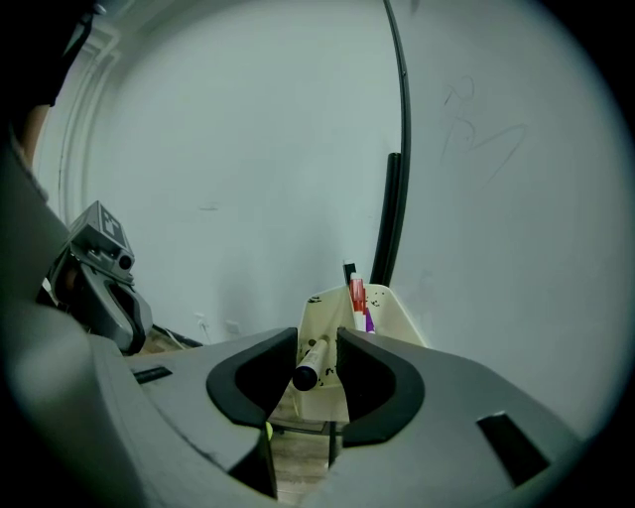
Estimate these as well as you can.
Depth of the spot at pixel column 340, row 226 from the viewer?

24 in.

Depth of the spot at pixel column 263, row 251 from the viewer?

26 in.

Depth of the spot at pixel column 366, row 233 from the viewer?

24 in.

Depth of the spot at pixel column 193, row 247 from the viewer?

26 in.

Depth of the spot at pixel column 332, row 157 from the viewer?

21 in.

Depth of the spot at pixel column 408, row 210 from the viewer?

6 in.

